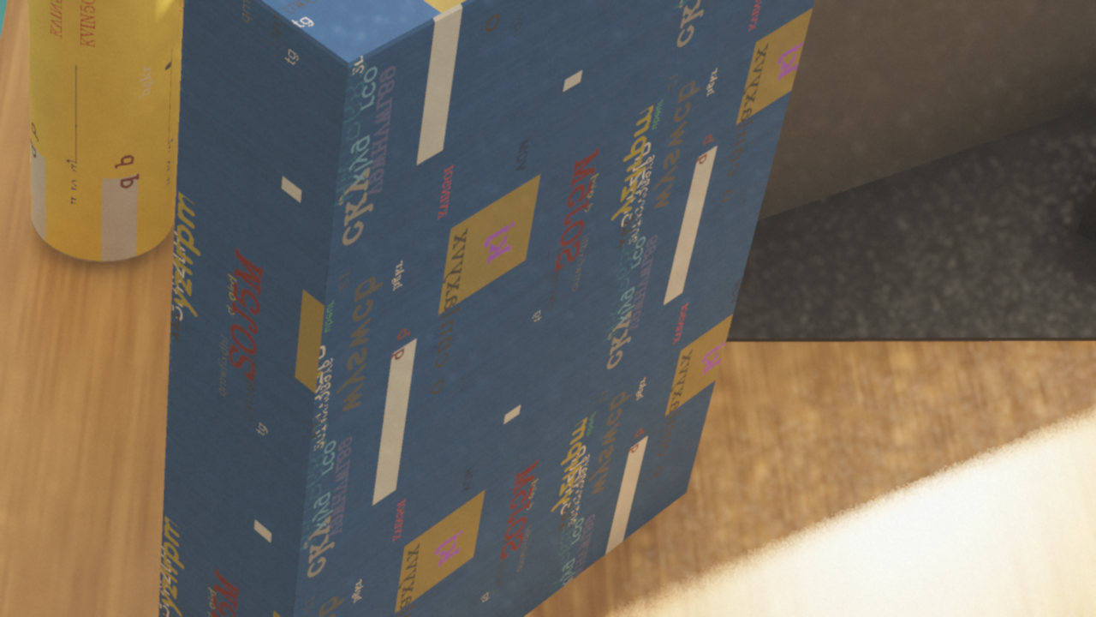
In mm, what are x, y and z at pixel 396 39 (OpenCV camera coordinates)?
(-35, -61, 563)

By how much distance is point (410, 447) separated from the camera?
68.5 cm

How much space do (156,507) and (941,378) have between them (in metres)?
0.30

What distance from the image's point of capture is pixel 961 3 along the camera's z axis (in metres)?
0.96

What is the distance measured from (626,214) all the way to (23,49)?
0.38 meters

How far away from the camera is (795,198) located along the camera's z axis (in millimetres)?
983

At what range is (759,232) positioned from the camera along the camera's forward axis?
973 mm

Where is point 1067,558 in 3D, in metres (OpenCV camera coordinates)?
(0.184, 0.088, 0.873)

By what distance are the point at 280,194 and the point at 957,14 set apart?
43.6 centimetres

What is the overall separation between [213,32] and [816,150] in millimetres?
426

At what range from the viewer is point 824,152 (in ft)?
3.19

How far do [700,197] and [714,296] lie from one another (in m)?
0.06

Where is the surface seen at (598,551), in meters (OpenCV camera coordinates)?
(0.017, 0.082, 0.837)

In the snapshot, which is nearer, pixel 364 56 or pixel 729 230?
pixel 364 56

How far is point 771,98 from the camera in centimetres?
73.7

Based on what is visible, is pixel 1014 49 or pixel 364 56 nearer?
pixel 364 56

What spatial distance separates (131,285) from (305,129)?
346 mm

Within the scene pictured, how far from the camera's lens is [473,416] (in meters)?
0.70

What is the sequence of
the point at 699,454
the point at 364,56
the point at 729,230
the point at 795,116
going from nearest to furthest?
the point at 364,56, the point at 729,230, the point at 699,454, the point at 795,116

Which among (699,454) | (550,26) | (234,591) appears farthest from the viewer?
(699,454)

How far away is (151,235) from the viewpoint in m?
0.91

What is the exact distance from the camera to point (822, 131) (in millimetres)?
962
